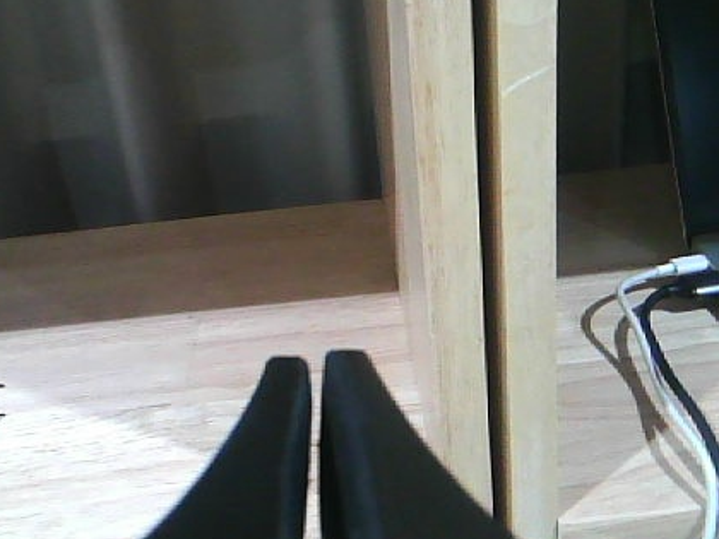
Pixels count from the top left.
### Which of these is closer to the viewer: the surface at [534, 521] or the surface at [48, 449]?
the surface at [534, 521]

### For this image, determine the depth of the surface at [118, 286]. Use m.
around 0.510 m

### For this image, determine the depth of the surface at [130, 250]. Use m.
around 0.554 m

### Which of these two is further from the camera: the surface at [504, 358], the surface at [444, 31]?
the surface at [504, 358]

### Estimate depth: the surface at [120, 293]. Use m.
around 0.503 m

